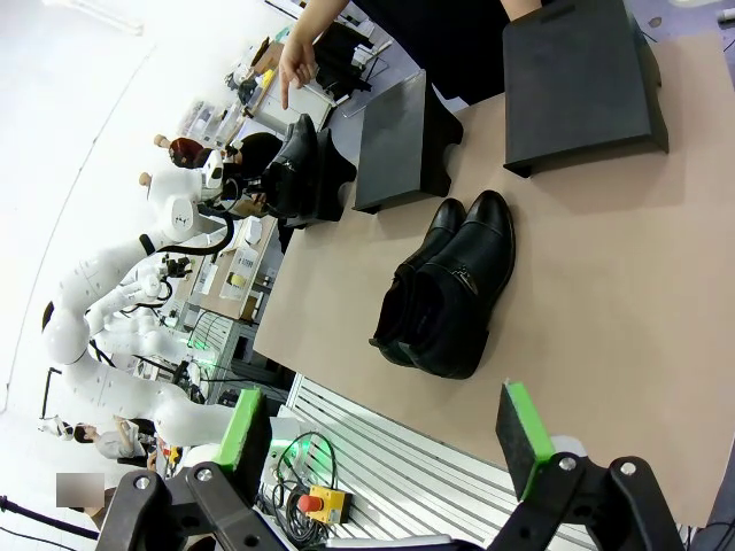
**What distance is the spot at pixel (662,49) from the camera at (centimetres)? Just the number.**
40.6

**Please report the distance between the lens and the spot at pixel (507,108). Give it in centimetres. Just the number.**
52.2

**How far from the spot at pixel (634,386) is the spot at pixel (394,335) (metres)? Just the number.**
0.296

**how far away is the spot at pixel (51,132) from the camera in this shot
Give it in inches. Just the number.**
146.0

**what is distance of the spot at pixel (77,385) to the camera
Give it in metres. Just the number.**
0.760

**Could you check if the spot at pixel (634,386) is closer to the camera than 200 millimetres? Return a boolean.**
False

